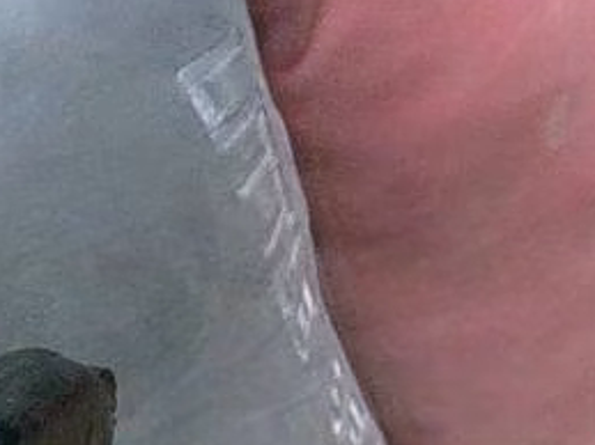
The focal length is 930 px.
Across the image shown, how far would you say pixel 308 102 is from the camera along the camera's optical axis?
23.8 centimetres

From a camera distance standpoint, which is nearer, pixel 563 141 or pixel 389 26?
pixel 389 26

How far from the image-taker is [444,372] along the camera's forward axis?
312mm

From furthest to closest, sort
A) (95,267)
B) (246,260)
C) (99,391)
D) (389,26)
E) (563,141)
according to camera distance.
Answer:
1. (563,141)
2. (389,26)
3. (246,260)
4. (95,267)
5. (99,391)

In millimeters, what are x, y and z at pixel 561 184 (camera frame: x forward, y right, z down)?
(291, 82, -12)

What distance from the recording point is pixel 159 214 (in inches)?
6.91

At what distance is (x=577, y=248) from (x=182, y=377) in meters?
0.175

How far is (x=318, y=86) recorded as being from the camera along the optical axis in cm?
23.7

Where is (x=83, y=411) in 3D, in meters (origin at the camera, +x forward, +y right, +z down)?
(0.096, -0.022, 0.019)

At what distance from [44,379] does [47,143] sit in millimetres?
80

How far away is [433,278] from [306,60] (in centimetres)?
8.8

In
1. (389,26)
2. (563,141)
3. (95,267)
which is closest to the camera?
(95,267)

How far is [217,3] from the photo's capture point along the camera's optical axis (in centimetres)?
19.5

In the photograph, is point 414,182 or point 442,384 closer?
point 414,182

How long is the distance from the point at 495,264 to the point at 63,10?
0.167m

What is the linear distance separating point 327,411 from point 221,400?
0.144 ft

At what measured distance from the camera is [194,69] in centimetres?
18.6

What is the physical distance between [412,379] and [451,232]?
0.059 metres

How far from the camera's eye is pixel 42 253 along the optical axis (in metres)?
0.158

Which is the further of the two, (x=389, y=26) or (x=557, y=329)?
(x=557, y=329)

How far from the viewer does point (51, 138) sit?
16.3 centimetres

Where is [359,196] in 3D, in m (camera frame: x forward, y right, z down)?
(0.259, 0.017, -0.007)

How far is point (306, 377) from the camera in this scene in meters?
0.218
